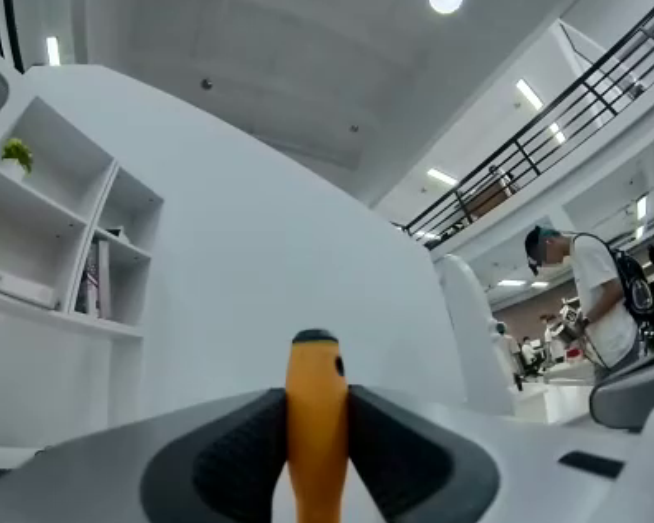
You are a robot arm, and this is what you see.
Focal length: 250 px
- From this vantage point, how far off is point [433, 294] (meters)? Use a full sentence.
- The range from the camera to point [433, 294] is 2.06 m.
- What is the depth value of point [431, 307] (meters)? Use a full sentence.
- The range from the camera to point [431, 307] is 1.95 m.
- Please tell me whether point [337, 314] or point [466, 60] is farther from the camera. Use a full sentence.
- In this photo, of point [337, 314] and point [466, 60], the more distant one is point [466, 60].
